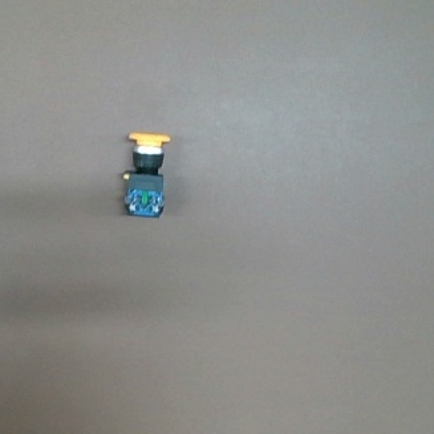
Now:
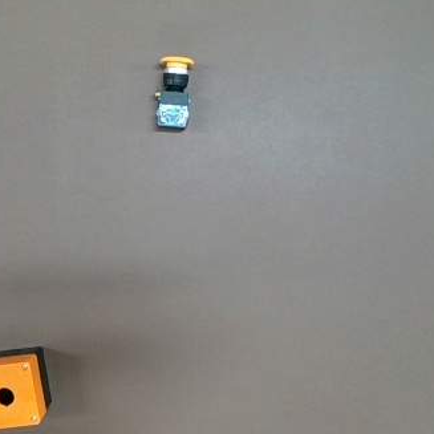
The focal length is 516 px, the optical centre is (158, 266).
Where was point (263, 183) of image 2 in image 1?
[251, 275]
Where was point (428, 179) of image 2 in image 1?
out of view
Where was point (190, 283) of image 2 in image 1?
[166, 385]
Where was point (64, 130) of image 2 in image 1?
[16, 212]
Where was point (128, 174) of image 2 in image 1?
[92, 264]
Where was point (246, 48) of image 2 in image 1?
[233, 117]
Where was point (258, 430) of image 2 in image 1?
out of view
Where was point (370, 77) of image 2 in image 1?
[381, 153]
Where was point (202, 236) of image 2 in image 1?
[180, 334]
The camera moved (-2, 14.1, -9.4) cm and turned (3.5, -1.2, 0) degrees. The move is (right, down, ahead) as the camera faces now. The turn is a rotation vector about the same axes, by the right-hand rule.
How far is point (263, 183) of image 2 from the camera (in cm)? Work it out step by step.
Same point in image 1: (251, 275)
Lens distortion: small
With the camera's turn undone = (251, 275) rotated by (-3.5, 1.2, 0) degrees = (262, 307)
Shift in y = 307 - 183 = 124 px
Pixels from centre = 307 - 266 = 41 px
Depth = (focal length × move down - pixels from centre × move ahead) / shift = (516 × 14.1 - 41 × (-9.4)) / 124 = (7275.6 - (-385.4)) / 124 = 7661 / 124 = 61.8 cm
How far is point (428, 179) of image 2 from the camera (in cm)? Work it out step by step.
Same point in image 1: out of view, so can't triangulate
Depth ≈ 61.1 cm
